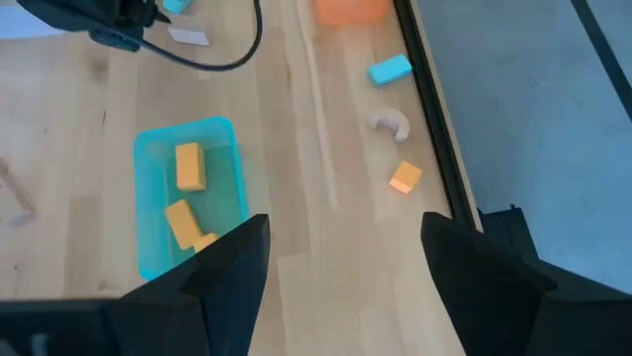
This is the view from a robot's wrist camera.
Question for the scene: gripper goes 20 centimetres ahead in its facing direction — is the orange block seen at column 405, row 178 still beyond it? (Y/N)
Y.

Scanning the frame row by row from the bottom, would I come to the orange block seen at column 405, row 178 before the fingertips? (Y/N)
N.

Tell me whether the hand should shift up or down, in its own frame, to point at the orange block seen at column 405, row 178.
Down.

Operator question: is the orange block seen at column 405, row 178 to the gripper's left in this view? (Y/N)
N.

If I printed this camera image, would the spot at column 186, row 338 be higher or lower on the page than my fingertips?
Lower.

